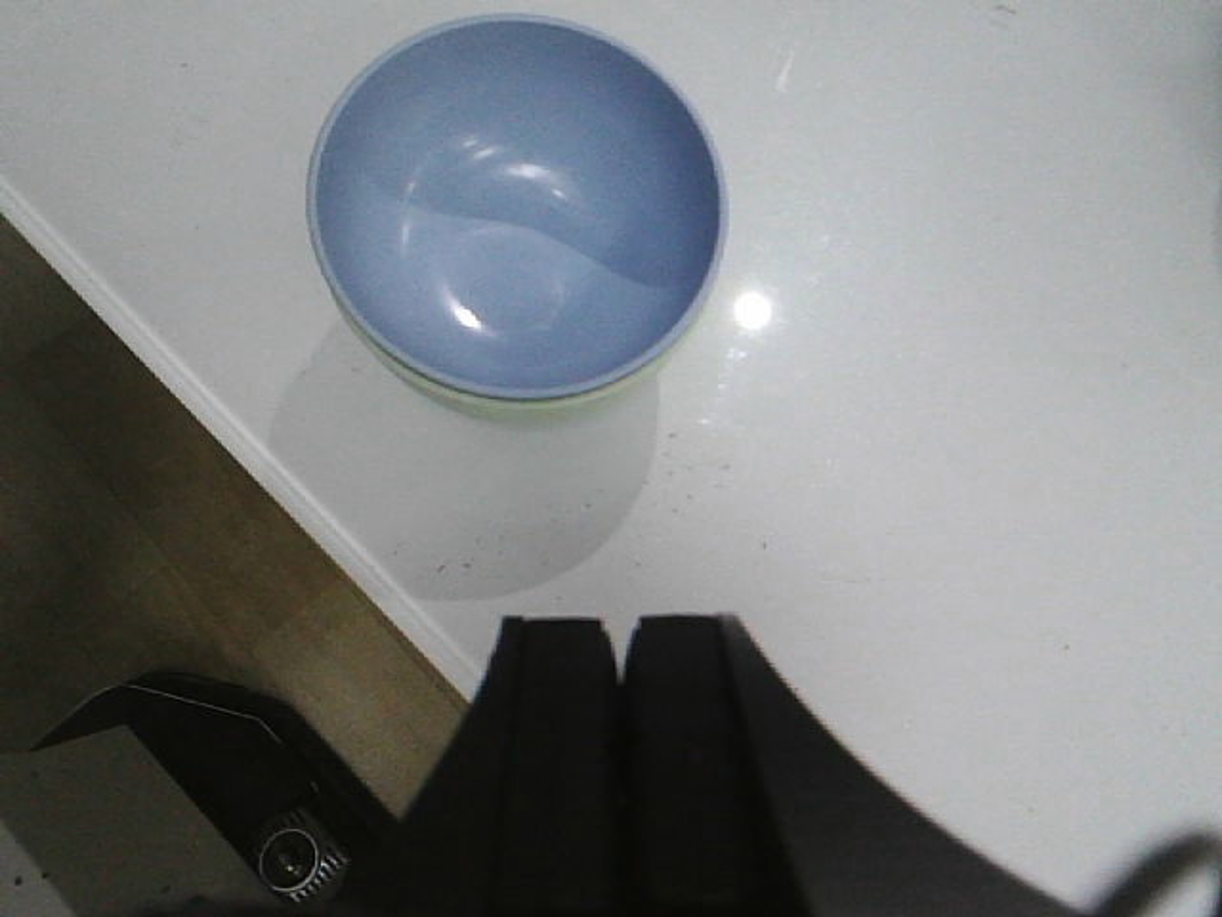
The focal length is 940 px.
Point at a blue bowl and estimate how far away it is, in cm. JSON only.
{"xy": [516, 186], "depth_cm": 36.1}
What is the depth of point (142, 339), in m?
0.359
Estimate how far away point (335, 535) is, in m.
0.334
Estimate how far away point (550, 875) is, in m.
0.074
